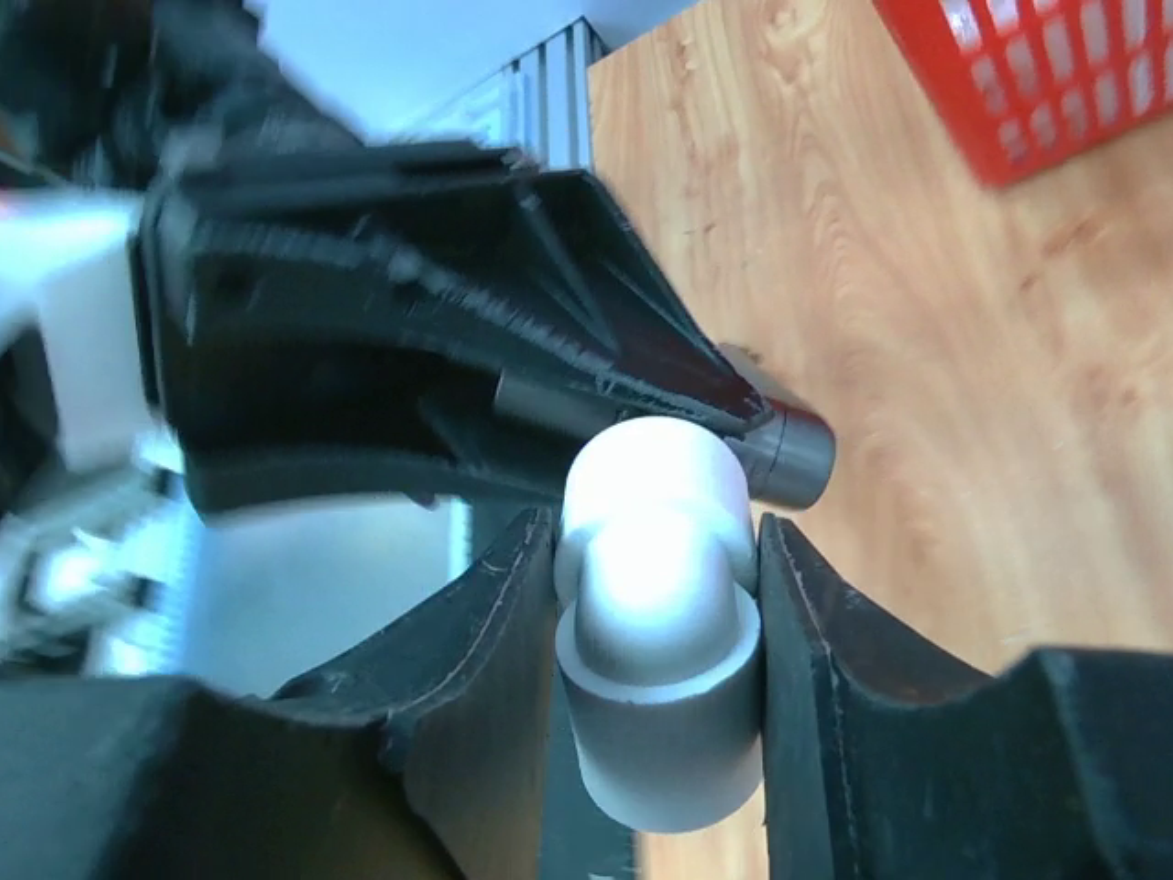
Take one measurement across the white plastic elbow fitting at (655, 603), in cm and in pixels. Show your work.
Actual span: about 7.1 cm
Edges: (646, 419), (668, 831)
Span in the image = sqrt((668 - 646)^2 + (831 - 419)^2) = 413 px
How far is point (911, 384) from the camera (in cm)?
41.4
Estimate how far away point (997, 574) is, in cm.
36.1
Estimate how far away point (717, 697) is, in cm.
12.1
